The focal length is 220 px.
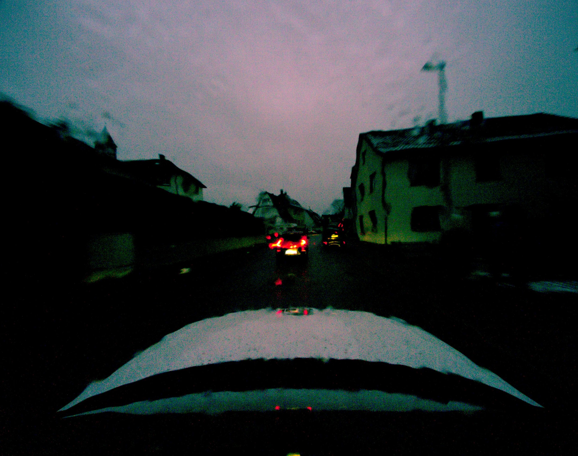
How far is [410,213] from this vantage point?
42.0 feet

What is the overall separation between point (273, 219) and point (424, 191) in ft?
135

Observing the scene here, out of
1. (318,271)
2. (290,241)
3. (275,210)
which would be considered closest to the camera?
(318,271)

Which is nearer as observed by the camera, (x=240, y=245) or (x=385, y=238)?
(x=385, y=238)

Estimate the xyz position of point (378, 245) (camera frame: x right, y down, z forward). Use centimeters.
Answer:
(549, 121, 1397)

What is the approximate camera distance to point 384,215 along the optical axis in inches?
514

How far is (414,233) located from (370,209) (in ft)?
12.8

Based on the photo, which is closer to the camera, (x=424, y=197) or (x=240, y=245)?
(x=424, y=197)

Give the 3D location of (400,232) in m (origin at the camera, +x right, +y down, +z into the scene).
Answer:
(6.41, 0.32, 12.89)

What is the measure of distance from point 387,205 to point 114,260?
13.1 metres

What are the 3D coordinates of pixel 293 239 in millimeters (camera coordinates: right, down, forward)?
(9, 563, 9730)

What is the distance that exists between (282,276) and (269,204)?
43327 millimetres

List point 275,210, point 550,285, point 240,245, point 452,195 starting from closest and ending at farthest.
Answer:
point 550,285, point 452,195, point 240,245, point 275,210

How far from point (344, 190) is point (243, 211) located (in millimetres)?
35252

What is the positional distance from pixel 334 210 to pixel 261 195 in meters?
19.4

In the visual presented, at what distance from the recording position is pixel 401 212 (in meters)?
12.9

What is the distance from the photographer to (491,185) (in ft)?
39.4

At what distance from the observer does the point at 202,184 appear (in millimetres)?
37826

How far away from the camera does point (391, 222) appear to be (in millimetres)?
12987

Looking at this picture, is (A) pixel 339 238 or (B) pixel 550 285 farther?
(A) pixel 339 238

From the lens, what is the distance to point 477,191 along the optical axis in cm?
1214

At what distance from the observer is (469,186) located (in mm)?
12232

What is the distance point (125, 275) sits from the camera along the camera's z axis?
7104mm
